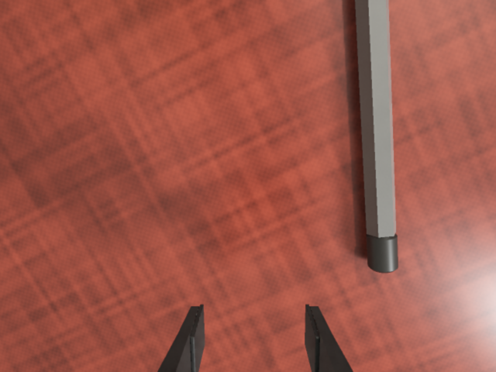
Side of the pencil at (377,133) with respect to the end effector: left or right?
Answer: right
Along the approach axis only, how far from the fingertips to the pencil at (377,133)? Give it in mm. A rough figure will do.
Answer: 15 mm
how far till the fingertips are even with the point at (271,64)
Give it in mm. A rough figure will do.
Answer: 26 mm
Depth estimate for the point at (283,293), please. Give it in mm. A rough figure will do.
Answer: 126 mm
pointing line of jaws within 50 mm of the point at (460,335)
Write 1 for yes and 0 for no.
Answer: 0
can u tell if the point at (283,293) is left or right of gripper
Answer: right
